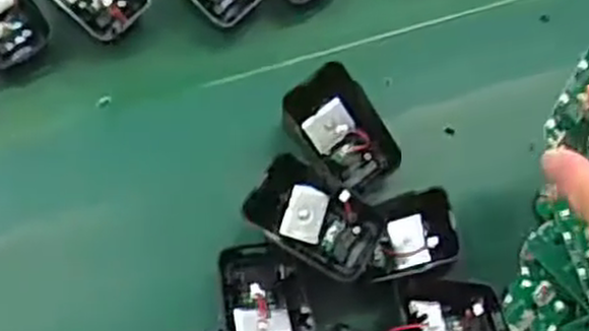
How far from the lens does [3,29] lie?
17.84 inches

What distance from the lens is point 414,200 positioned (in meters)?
0.411

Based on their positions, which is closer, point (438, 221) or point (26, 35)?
point (438, 221)

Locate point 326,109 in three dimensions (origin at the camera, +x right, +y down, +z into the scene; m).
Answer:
(0.018, -0.031, 0.435)

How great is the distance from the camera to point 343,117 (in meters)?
0.434

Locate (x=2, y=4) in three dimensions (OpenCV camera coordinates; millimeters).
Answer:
(-165, -91, 450)

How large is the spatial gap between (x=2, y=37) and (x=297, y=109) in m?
0.178

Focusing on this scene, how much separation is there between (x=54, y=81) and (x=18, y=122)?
3.3 cm

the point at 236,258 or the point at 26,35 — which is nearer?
the point at 236,258

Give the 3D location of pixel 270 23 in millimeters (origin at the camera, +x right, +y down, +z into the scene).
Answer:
(-15, -89, 497)

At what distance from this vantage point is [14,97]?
1.565 feet

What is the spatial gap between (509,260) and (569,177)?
0.109 meters

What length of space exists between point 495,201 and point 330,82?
4.74 inches

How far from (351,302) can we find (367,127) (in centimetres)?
9.7

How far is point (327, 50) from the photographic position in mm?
494

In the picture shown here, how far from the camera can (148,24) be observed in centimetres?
47.8

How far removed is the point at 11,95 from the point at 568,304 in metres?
0.350

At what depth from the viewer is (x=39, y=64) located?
0.469m

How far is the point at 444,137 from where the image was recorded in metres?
0.459

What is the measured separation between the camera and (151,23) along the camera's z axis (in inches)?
18.84
